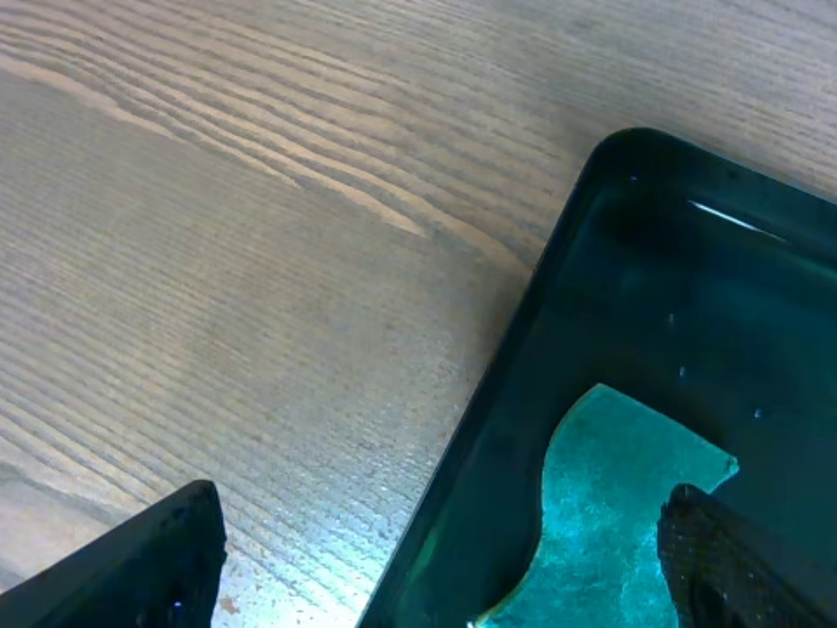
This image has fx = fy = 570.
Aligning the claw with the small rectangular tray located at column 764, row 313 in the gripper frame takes 15.5 centimeters to the right and 4.6 centimeters down.
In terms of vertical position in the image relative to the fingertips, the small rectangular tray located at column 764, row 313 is further up.
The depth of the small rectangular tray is 27.1 centimeters.
